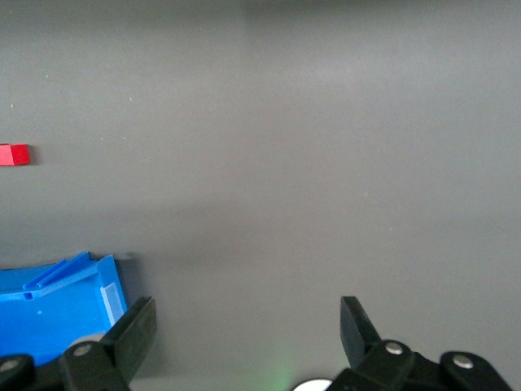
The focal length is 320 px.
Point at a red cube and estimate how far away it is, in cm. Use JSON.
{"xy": [13, 154], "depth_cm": 55.4}
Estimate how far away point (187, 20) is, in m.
0.51
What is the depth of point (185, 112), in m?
0.55
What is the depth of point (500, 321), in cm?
64.7
